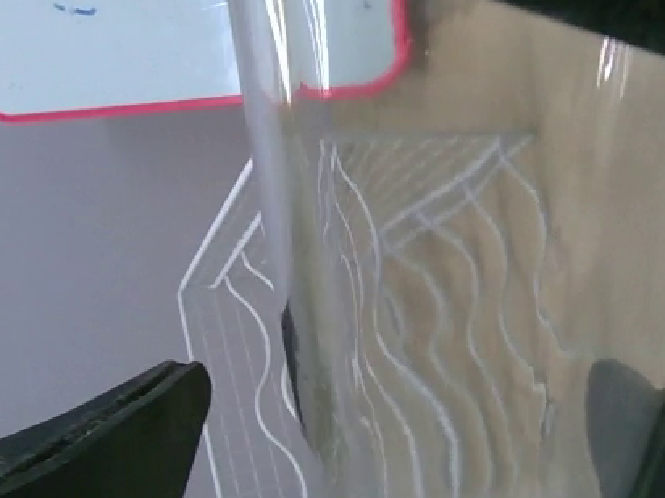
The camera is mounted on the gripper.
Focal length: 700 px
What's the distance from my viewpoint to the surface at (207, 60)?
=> 464 mm.
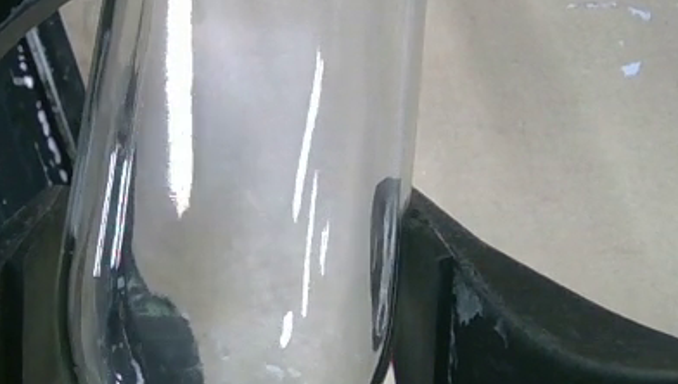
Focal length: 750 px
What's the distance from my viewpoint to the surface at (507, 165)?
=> 325 mm.
